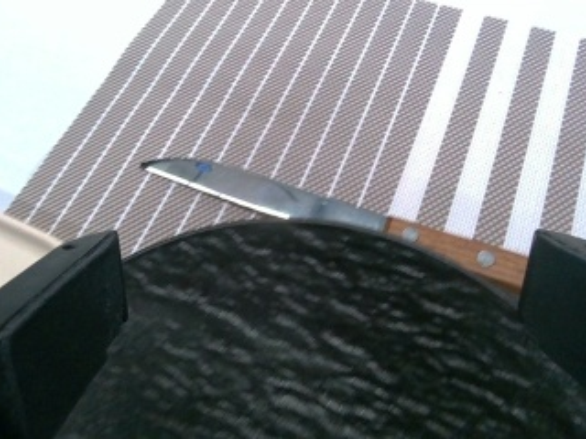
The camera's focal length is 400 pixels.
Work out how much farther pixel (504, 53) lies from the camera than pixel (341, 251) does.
~6.0 cm.
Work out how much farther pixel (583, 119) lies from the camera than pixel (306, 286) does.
~4.5 cm.
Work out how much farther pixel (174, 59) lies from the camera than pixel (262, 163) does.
~2.7 cm.
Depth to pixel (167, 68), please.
~19.9 cm.
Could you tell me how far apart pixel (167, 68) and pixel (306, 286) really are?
~13.6 cm.
